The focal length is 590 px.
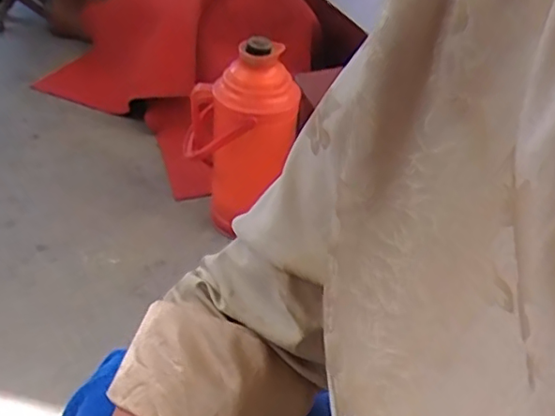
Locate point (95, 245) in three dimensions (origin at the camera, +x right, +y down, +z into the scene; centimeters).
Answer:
(-34.9, 7.1, 112.7)

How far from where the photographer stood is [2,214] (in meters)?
1.185

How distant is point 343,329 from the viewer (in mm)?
225

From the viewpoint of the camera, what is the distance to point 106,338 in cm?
105.0

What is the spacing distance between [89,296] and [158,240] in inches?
8.02

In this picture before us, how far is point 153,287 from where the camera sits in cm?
116.2

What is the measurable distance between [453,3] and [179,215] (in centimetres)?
110.8

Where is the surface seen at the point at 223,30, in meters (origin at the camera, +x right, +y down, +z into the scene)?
(-0.113, -0.373, 1.239)

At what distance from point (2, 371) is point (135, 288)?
0.281 m

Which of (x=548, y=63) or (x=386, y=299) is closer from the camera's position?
(x=548, y=63)

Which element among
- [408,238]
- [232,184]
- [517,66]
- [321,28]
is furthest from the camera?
[321,28]

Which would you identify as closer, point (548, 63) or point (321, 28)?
point (548, 63)

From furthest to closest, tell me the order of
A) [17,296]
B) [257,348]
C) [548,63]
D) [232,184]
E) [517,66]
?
1. [232,184]
2. [17,296]
3. [257,348]
4. [517,66]
5. [548,63]

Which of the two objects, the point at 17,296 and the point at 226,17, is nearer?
the point at 17,296

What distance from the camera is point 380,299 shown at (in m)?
0.221

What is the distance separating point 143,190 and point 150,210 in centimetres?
6.9

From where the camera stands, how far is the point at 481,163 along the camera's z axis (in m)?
0.208

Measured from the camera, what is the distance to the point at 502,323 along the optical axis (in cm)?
18.8

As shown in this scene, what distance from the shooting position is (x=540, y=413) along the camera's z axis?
15.0 centimetres

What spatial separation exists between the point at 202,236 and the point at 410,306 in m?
1.088

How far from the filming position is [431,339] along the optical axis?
20.4 cm

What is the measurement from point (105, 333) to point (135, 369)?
78.3 centimetres

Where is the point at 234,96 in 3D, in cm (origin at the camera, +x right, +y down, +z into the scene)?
(-7.5, -19.5, 103.6)
